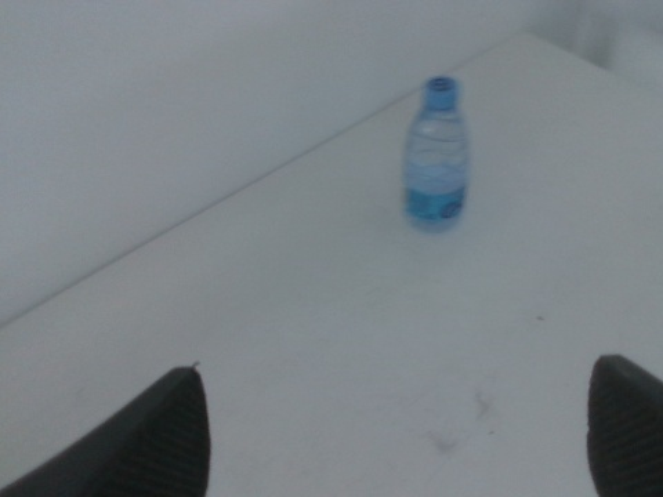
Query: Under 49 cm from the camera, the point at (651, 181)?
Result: no
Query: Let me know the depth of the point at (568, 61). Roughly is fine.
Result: around 82 cm
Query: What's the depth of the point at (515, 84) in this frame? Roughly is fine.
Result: around 80 cm
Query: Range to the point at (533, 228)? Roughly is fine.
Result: around 64 cm
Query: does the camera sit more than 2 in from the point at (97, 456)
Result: yes
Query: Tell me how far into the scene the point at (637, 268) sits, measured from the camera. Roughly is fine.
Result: around 59 cm
